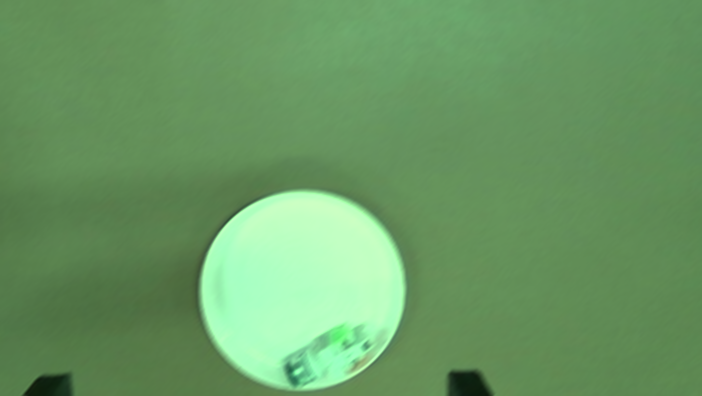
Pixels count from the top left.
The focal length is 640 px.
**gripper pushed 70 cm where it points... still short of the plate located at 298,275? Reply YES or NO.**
NO

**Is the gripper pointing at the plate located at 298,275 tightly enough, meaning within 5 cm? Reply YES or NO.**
NO

